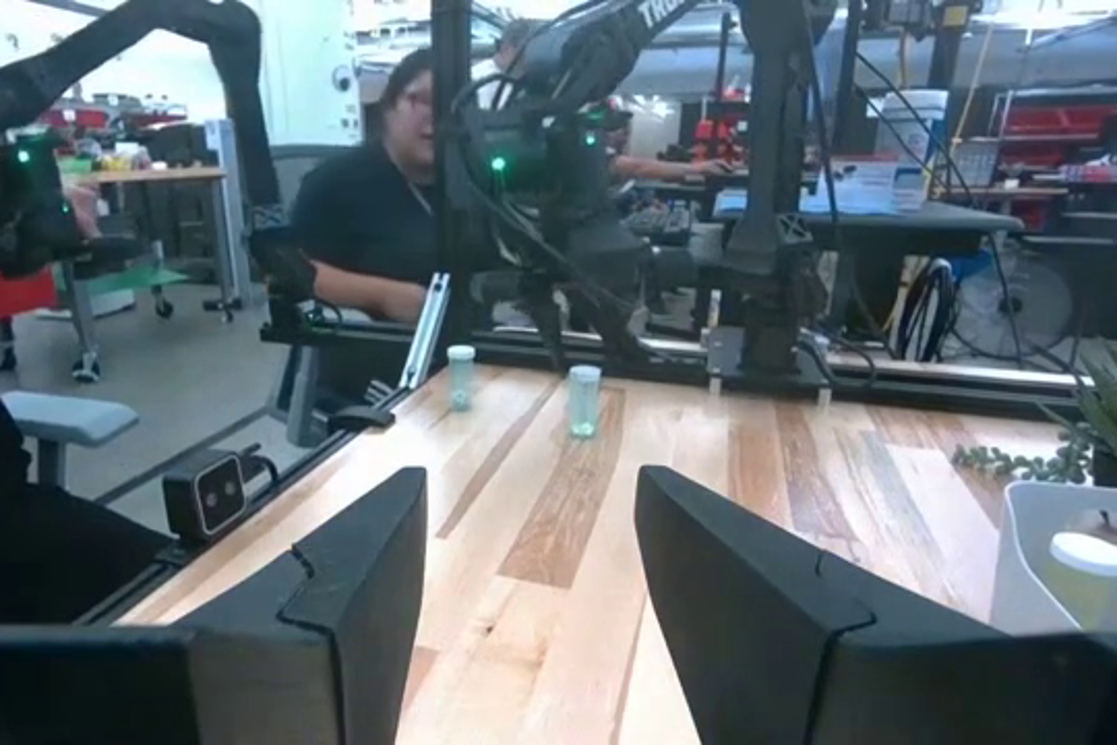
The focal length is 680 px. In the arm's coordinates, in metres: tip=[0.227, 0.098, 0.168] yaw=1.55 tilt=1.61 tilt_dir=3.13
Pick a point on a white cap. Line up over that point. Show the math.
White cap: at (1080, 551)
Where the gripper would land: below the picture
Offset right in the picture: about 0.281 m
Offset up in the picture: about 0.177 m
Picture right, in the arm's axes = (cos(yaw), sin(yaw)) = (cos(1.55), sin(1.55)) = (0.021, 1.000)
Picture up, in the arm's axes = (-sin(yaw), cos(yaw)) = (-1.000, 0.021)
Move = offset right * picture right + offset up * picture up = 0.281 * (0.021, 1.000) + 0.177 * (-1.000, 0.021) = (-0.171, 0.285) m
Goal = tip + move = (0.227, 0.098) + (-0.171, 0.285) = (0.056, 0.383) m
Length of the move = sqrt((-0.171)^2 + 0.285^2) = 0.332 m
Lined up already (within 0.02 m)? 0.332 >= 0.02, so no
